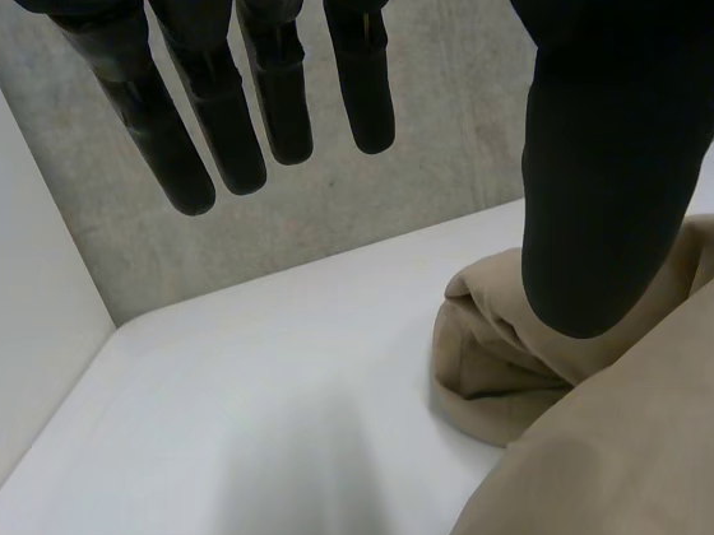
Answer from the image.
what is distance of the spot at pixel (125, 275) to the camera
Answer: 70.5 cm
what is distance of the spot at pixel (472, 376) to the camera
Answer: 36.8 cm
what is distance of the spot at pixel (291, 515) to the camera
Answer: 32.8 cm
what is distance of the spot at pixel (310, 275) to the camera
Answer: 68.3 cm
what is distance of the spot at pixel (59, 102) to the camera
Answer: 62.7 cm
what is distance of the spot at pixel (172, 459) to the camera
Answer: 39.8 cm
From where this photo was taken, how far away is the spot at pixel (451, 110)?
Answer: 70.0 cm
